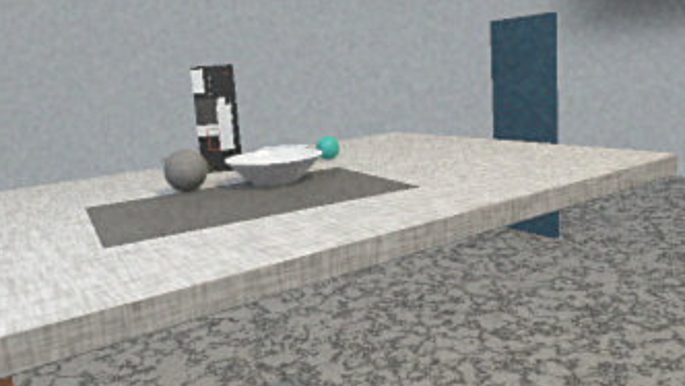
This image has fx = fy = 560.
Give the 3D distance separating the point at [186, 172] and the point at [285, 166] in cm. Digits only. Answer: 12.9
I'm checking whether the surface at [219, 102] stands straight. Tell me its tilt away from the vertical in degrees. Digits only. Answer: 0
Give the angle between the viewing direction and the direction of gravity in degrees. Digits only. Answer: 78
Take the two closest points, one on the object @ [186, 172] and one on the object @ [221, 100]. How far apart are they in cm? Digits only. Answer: 11.1
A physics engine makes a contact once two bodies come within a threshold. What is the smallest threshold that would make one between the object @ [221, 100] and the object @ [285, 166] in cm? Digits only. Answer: 7.5
